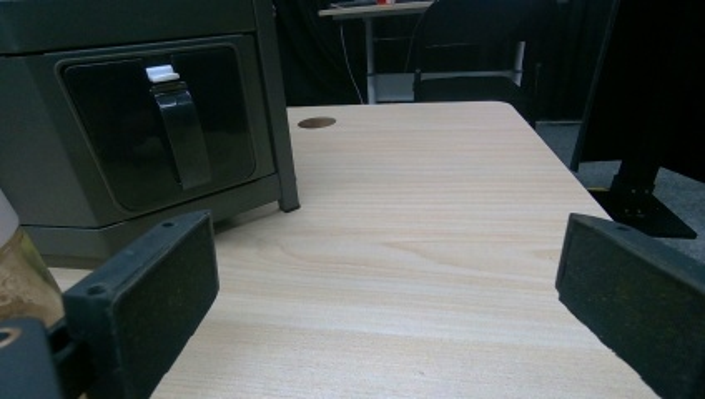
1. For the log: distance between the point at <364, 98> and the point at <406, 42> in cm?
About 43 centimetres.
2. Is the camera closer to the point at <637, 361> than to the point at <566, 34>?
Yes.
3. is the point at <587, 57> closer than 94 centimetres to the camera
No.
